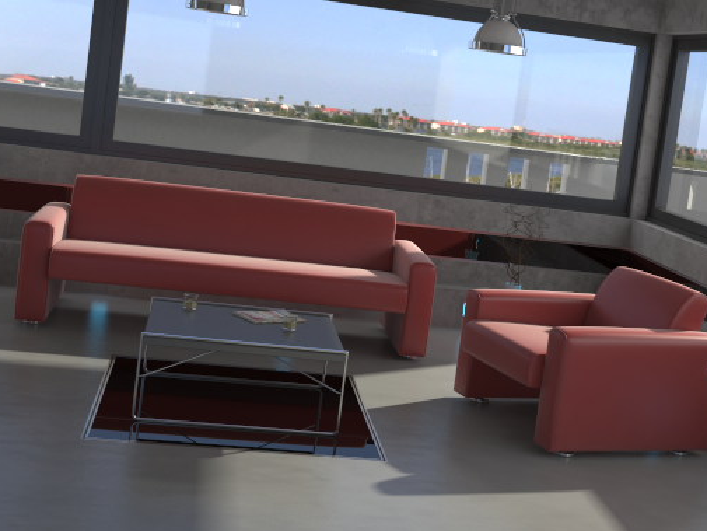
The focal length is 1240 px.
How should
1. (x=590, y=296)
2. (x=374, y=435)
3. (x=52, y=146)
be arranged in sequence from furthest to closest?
(x=52, y=146) > (x=590, y=296) > (x=374, y=435)

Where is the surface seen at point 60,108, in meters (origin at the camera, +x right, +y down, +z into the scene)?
(-2.17, -1.17, 9.42)

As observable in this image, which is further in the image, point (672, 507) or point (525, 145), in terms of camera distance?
point (525, 145)

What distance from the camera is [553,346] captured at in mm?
6342

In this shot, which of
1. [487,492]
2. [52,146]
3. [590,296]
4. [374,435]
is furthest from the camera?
[52,146]

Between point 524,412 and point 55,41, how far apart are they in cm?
458

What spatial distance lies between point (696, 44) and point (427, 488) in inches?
195

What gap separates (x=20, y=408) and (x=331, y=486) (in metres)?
1.66

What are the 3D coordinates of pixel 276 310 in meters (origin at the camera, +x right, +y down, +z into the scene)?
(-0.43, 0.25, 7.10)

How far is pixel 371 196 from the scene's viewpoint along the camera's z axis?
9617mm

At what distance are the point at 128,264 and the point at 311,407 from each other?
5.59 ft

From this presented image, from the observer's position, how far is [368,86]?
962 cm

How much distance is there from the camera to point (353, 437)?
6.35 meters

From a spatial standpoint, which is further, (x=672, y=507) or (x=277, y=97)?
(x=277, y=97)

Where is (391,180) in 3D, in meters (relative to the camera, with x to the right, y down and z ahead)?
(0.30, -0.67, 9.71)

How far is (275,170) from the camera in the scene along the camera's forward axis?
9.60 meters

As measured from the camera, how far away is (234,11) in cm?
760

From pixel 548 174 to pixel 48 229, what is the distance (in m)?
4.04

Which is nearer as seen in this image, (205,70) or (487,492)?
(487,492)

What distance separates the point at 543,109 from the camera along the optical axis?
979 centimetres

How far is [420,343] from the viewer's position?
817 centimetres

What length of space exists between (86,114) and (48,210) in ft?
4.66

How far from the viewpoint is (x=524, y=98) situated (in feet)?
32.0
